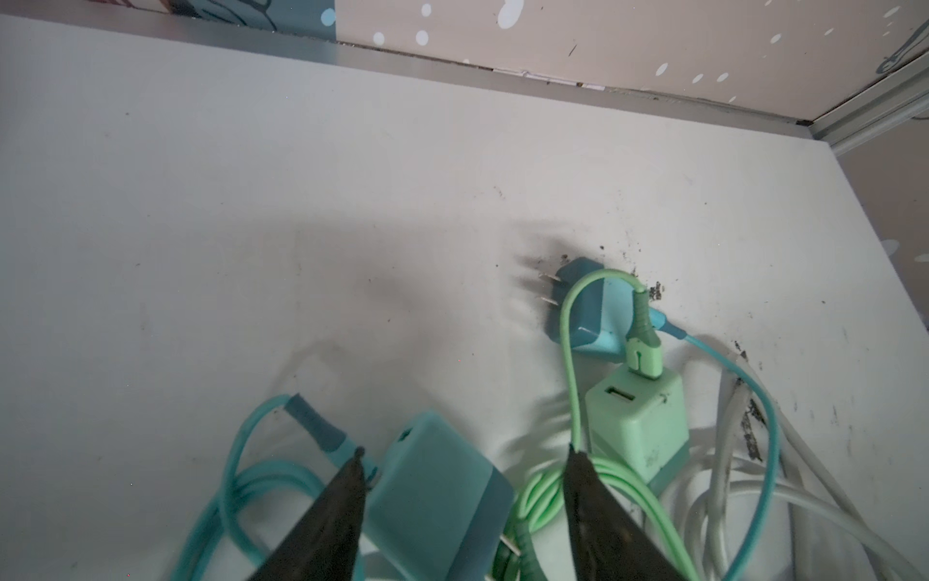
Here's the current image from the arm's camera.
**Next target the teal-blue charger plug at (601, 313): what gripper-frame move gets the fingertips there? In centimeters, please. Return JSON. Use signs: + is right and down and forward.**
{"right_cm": 7.0, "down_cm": -0.4, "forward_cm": 7.4}

